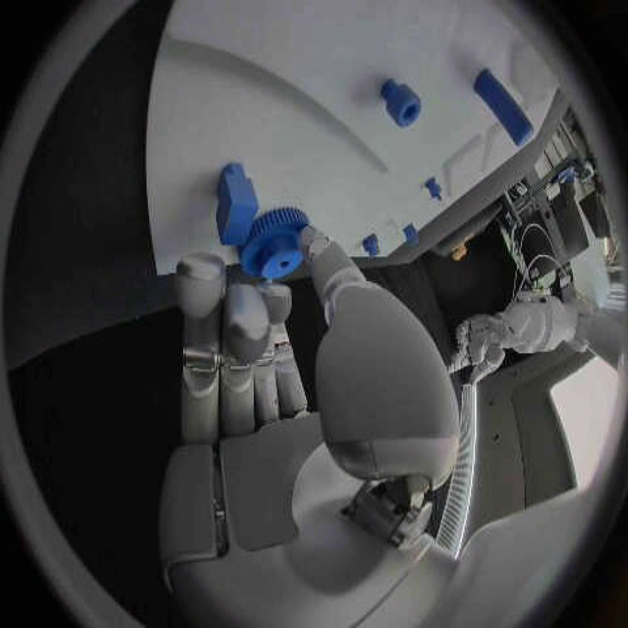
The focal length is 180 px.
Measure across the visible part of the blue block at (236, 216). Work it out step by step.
Real span ~ 3.3 cm
Endpoints: (235, 245), (240, 164)
Span in the image = sqrt((240 - 235)**2 + (245 - 164)**2) = 81 px
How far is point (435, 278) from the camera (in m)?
2.23
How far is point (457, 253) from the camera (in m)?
1.53
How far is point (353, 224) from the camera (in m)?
0.18
